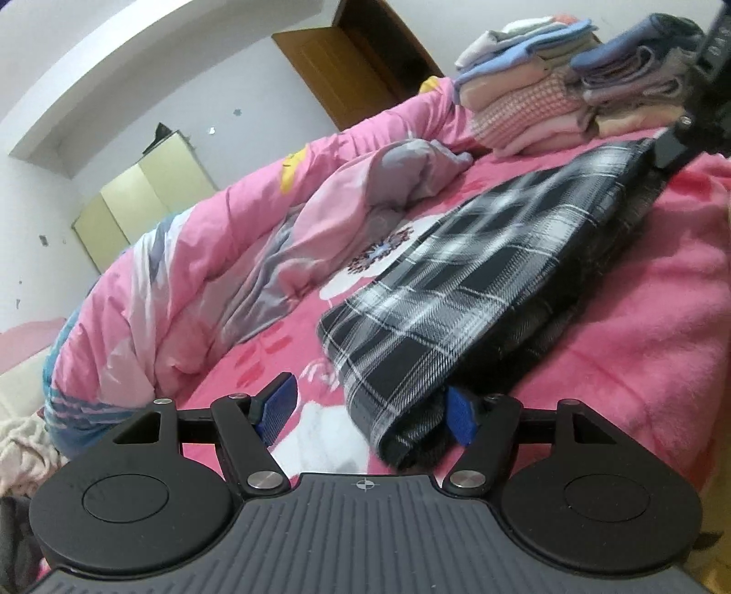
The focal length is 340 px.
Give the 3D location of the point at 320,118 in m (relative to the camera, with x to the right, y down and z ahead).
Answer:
(-0.379, -1.435, 2.438)

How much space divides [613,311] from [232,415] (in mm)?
169

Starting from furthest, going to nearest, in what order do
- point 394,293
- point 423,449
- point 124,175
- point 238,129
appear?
point 238,129 > point 124,175 > point 394,293 > point 423,449

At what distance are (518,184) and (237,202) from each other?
503mm

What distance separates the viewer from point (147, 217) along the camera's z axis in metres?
1.860

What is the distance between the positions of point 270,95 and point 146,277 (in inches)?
96.26

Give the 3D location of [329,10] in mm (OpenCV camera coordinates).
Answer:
(-338, -2471, 2141)

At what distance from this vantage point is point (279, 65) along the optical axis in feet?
7.393

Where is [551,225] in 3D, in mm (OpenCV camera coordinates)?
(92, -36, 150)

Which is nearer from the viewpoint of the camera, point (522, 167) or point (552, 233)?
point (552, 233)

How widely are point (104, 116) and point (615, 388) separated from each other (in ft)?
10.826

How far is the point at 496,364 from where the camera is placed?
0.140 m

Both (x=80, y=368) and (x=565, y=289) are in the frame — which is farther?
(x=80, y=368)

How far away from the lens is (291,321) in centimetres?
52.9

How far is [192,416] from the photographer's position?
3.39 inches

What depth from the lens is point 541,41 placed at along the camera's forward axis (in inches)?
13.52

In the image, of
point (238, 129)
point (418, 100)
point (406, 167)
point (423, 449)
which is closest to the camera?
point (423, 449)

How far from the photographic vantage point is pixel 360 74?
2.332 metres

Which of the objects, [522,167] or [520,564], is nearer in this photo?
[520,564]

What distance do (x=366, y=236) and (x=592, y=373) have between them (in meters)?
0.536

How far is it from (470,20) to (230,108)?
1889 millimetres

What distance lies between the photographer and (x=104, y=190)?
1.703m

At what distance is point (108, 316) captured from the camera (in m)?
0.451
